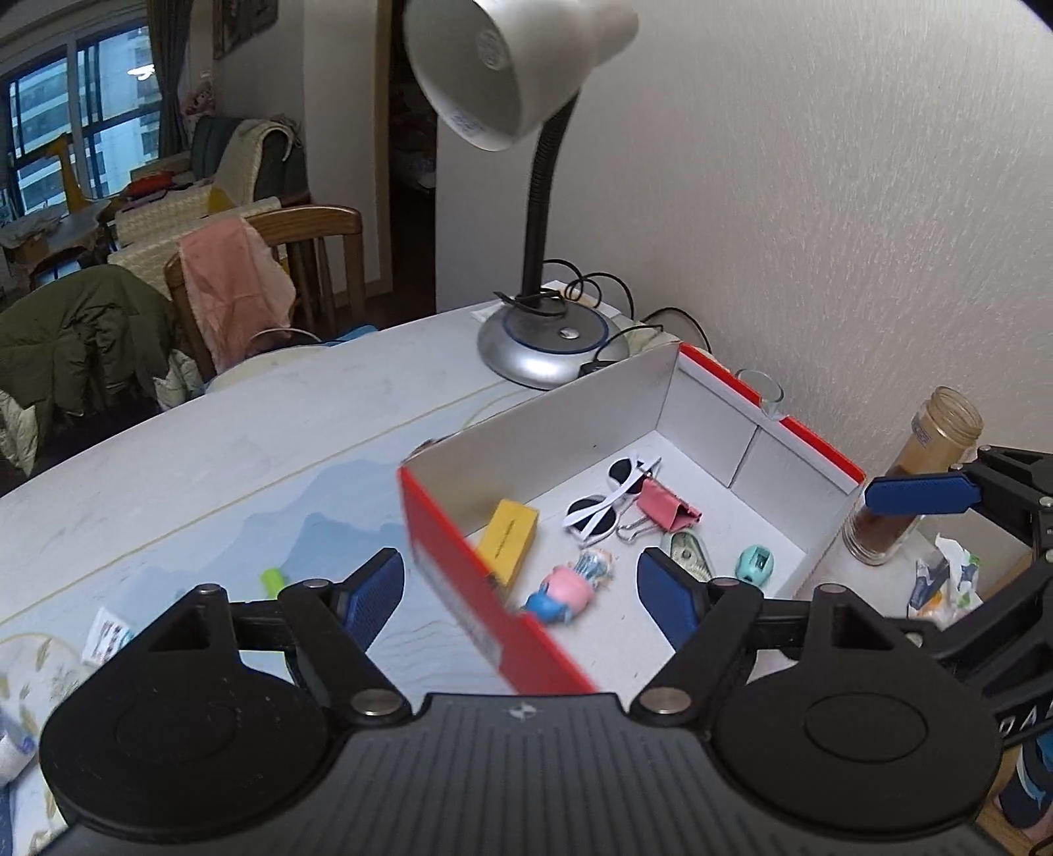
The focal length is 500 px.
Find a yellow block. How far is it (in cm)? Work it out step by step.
Location: (506, 542)
Edge pixels: (484, 533), (526, 551)
Apparent span = sqrt((526 - 484)^2 + (551 - 533)^2) = 46 px
True span: about 3.4 cm
Distance = focal length * true span / apparent span = 500 * 3.4 / 46 = 37.0 cm
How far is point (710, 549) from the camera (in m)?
0.398
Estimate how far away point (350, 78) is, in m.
1.484
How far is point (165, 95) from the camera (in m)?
2.643
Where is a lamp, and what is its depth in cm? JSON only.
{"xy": [484, 90], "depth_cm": 31.3}
